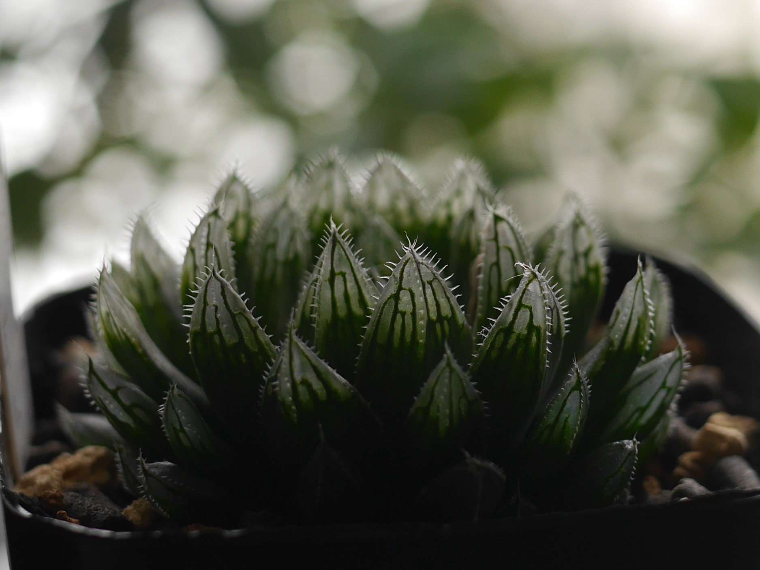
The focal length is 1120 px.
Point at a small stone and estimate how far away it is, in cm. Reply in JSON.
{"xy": [95, 510], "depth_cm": 11.2}
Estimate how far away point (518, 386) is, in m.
0.103
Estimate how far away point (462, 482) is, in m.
0.100
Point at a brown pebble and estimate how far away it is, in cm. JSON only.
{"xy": [86, 466], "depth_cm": 12.3}
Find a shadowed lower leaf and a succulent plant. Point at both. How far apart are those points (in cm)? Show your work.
Shadowed lower leaf: at (555, 433), depth ≈ 10.3 cm
Succulent plant: at (375, 355), depth ≈ 10.2 cm
Gap across the image ≈ 1.8 cm
Depth gap = 10.3 - 10.2 = 0.1 cm
Distance = sqrt(gap across the image^2 + depth gap^2) = sqrt(1.8^2 + 0.1^2) = 1.8 cm
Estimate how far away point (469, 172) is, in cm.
12.9
